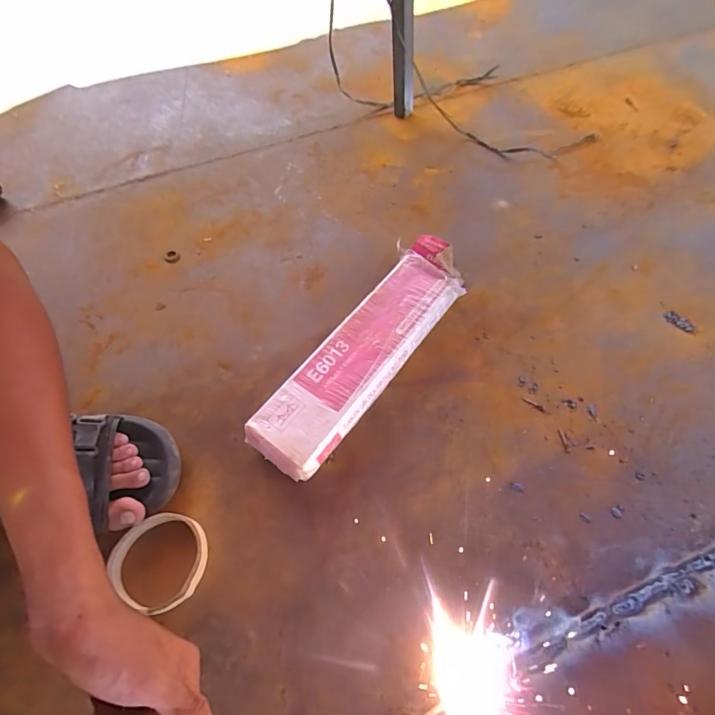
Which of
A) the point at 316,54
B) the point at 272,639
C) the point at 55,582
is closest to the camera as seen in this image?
the point at 55,582

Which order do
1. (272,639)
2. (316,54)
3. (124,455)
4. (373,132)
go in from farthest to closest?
(316,54) > (373,132) > (124,455) > (272,639)

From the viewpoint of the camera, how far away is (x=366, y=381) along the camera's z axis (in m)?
0.472

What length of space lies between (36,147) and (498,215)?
31.37 inches

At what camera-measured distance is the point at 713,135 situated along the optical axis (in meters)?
0.749

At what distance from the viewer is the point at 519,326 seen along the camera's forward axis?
21.56 inches

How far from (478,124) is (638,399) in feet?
1.815

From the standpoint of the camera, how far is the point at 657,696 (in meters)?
0.358

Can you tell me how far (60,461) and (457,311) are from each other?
1.491 feet

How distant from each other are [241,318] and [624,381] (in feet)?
1.572

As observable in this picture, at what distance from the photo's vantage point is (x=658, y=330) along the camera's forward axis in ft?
1.797

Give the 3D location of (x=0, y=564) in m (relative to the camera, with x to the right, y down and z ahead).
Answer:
(-0.354, 0.205, 0.422)

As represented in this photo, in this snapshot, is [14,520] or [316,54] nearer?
[14,520]

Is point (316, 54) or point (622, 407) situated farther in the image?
point (316, 54)

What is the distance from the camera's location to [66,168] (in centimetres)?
71.2

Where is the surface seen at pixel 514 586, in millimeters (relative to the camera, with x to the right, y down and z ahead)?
(147, 214, 397)

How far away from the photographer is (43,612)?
0.258 meters

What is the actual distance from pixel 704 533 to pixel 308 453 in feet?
1.309

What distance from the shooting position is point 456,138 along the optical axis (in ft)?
2.377

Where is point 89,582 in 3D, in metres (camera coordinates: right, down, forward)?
(-0.165, 0.139, 0.262)

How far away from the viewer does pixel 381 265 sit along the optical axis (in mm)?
577

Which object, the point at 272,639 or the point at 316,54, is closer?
the point at 272,639

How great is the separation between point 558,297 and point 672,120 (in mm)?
503
